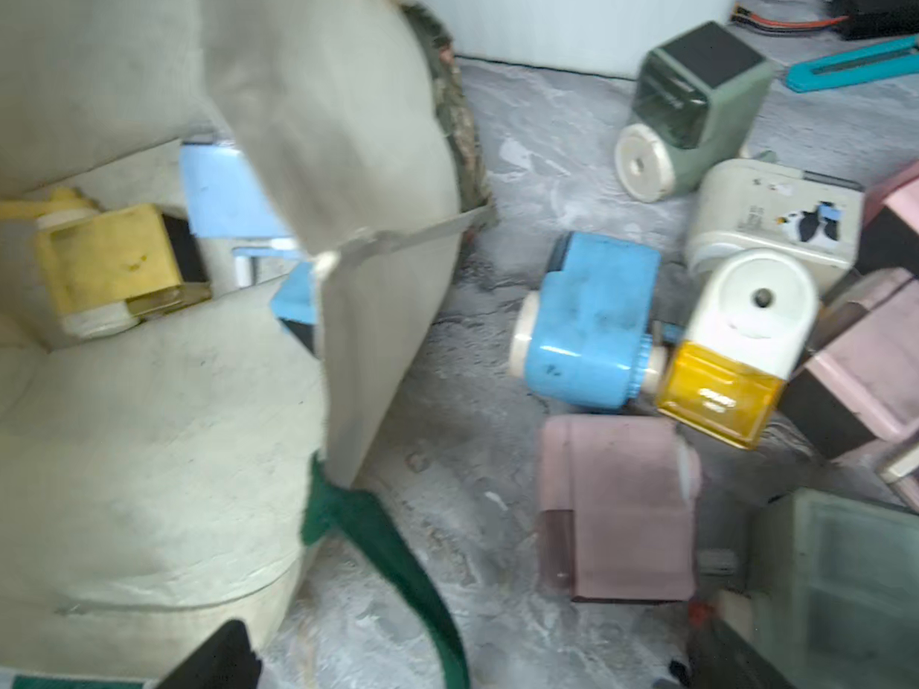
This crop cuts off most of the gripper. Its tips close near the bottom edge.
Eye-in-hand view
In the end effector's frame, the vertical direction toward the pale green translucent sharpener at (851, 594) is down.
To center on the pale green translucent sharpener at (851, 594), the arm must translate right.
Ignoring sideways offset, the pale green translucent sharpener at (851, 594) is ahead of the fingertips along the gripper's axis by 80 mm.
